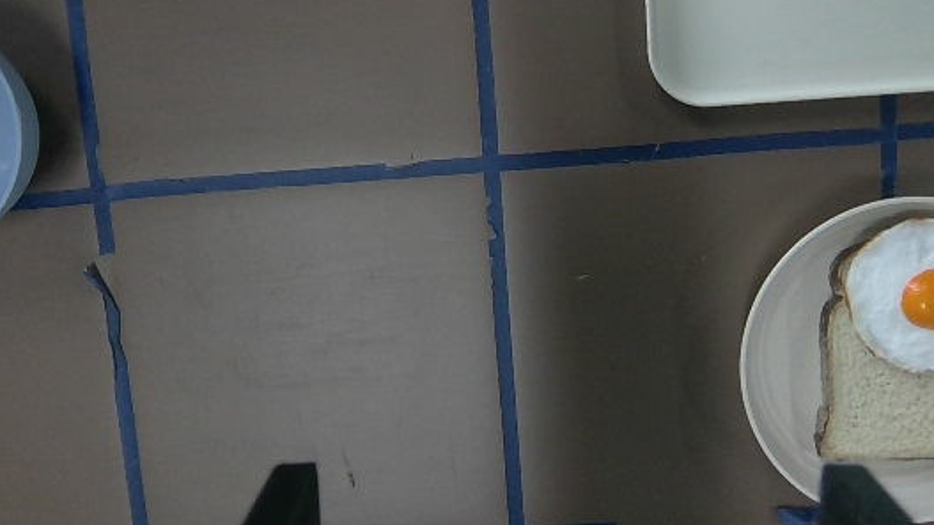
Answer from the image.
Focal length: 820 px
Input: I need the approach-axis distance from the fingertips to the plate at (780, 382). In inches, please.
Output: 13.4 in
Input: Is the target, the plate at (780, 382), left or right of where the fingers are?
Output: Right
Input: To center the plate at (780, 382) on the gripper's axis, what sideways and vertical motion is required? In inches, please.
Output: Right 6.4 in / down 3.9 in
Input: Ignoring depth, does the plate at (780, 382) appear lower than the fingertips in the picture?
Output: No
